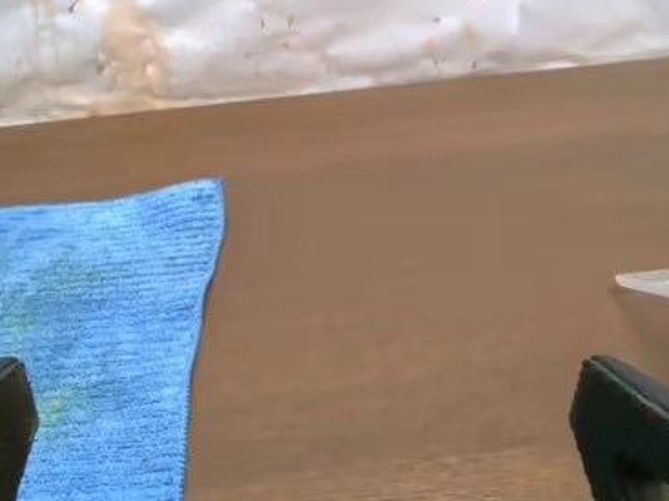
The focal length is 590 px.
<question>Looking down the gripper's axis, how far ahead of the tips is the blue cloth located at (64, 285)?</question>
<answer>224 mm.</answer>
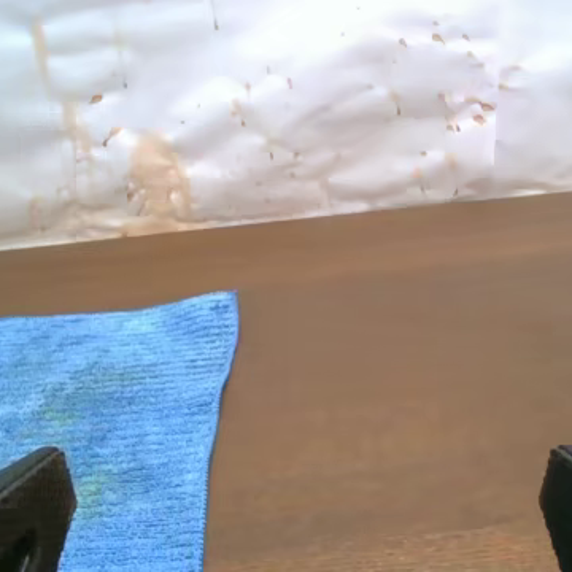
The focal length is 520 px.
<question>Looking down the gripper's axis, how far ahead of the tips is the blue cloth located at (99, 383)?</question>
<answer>225 mm.</answer>
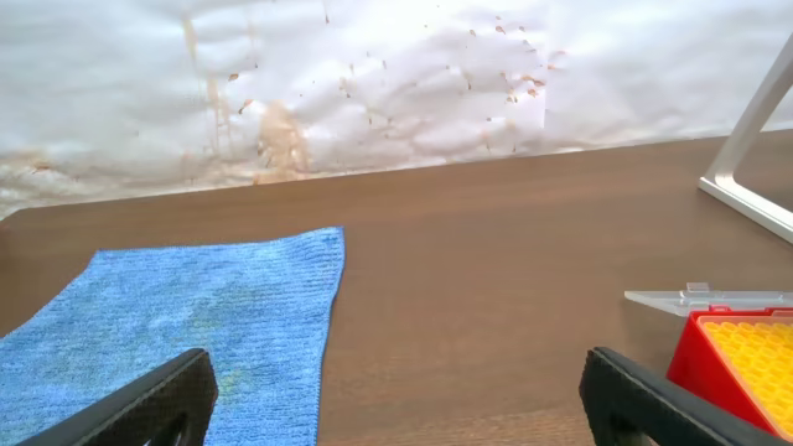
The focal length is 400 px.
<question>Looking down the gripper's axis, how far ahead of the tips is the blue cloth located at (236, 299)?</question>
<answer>225 mm.</answer>
